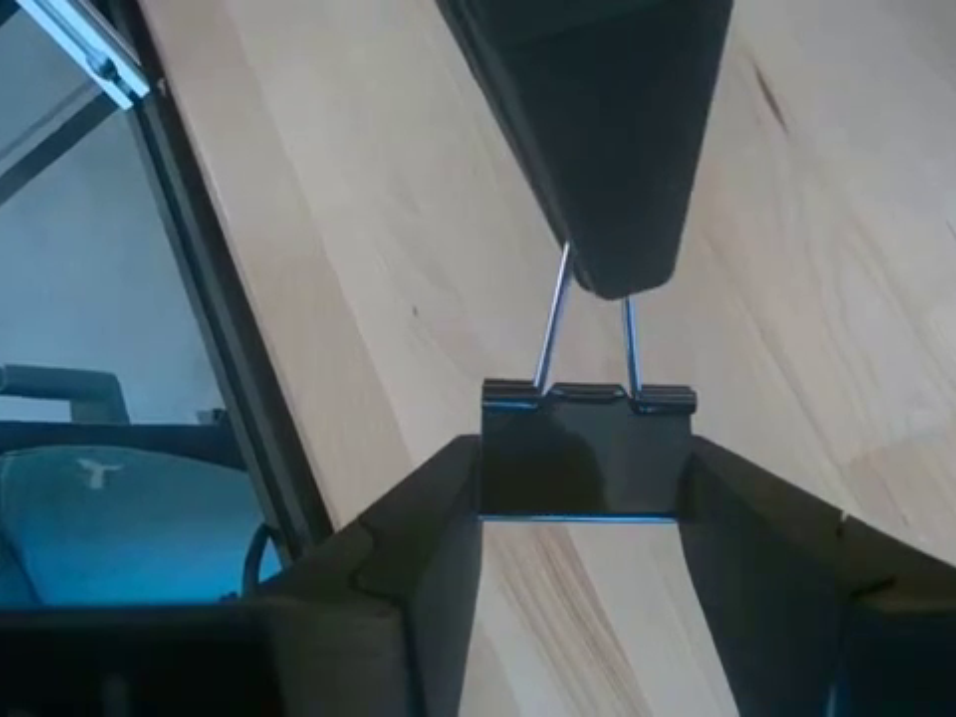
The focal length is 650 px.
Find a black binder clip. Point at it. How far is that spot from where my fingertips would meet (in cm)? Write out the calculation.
Where the fingertips would meet: pixel (593, 467), depth: about 10.9 cm
Black binder clip: pixel (588, 449), depth: about 9.7 cm
Forward = object depth - fingertip depth = 9.7 - 10.9 = -1.2 cm
Right of the fingertips: about -0.2 cm
Down from the fingertips: about -0.5 cm
Total distance = sqrt(forward^2 + right^2 + down^2) = sqrt((-1.2)^2 + (-0.2)^2 + (-0.5)^2) = 1.3 cm
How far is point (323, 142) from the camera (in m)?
0.29
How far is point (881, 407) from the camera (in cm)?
20.6
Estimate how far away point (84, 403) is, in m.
0.73
